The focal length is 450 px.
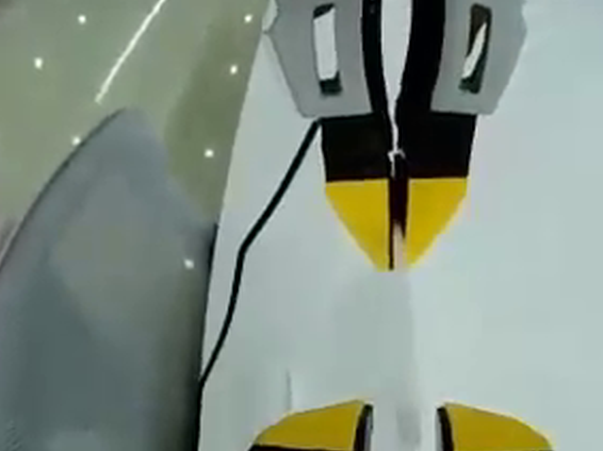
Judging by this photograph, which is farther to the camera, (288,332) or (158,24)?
(158,24)

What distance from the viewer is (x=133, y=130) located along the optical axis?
14.84 inches

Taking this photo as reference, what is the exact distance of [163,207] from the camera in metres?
0.424

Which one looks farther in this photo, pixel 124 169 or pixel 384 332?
pixel 384 332

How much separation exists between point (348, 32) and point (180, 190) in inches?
14.11

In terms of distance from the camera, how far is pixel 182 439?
0.350m

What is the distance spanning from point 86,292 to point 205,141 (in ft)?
5.667

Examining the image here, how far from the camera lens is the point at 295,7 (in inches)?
4.67

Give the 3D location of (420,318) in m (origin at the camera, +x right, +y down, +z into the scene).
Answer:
(0.112, 0.091, 0.416)

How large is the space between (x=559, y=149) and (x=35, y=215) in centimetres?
66.0

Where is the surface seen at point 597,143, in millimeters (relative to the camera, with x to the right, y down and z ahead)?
(480, -131, 611)

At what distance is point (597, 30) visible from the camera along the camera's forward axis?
907mm

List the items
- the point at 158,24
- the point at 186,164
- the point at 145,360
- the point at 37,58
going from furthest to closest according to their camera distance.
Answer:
the point at 158,24
the point at 37,58
the point at 186,164
the point at 145,360

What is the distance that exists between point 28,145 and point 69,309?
198.2cm

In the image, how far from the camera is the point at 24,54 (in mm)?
2223

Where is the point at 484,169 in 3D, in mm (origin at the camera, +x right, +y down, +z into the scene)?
(236, -72, 544)

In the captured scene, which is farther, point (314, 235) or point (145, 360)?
point (314, 235)

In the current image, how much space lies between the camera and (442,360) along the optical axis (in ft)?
1.280

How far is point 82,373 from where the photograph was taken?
0.294m

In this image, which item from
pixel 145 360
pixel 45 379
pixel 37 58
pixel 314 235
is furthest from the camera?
pixel 37 58

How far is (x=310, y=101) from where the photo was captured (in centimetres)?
13.6

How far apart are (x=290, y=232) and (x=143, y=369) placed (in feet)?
0.660

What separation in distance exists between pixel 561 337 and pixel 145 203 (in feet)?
1.434
